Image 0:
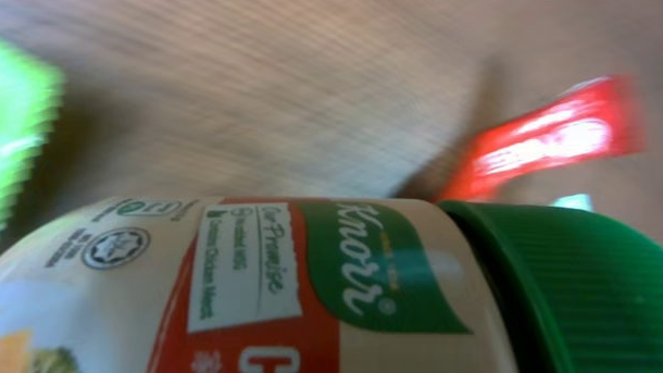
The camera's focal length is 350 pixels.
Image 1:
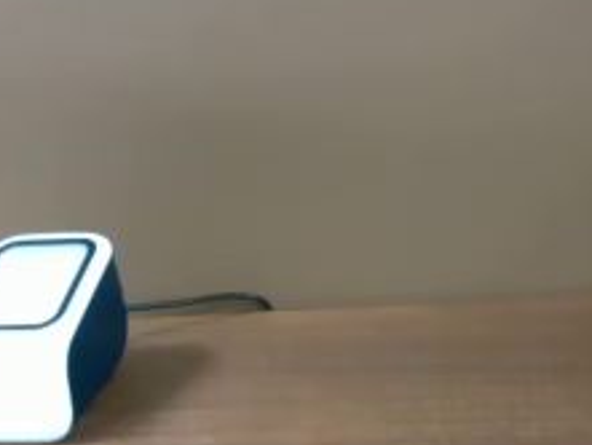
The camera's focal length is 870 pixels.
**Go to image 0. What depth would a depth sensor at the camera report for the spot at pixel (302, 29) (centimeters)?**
The spot at pixel (302, 29) sits about 11.6 centimetres away.

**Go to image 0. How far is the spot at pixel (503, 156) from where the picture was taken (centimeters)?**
Approximately 15.9 centimetres.

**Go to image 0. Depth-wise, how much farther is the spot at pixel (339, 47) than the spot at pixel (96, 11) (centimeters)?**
Close to 3.2 centimetres.

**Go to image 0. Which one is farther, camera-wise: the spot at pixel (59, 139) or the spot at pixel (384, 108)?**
My answer is the spot at pixel (384, 108).

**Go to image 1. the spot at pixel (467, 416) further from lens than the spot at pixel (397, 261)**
no

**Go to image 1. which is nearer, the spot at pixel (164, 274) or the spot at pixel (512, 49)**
The spot at pixel (512, 49) is in front.

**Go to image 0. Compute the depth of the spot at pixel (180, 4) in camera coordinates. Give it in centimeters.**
About 9.9 centimetres.

